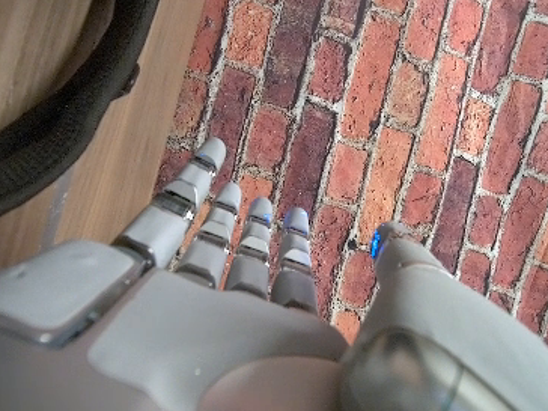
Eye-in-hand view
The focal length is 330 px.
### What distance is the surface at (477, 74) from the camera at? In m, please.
The camera is 0.577 m from the surface at (477, 74).

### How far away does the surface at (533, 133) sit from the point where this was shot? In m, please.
Roughly 0.588 m from the viewpoint.

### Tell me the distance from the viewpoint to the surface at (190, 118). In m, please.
The surface at (190, 118) sits about 0.533 m away.

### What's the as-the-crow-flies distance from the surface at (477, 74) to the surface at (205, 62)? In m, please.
roughly 0.462 m

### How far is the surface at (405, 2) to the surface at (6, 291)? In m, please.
Straight line: 0.647 m.

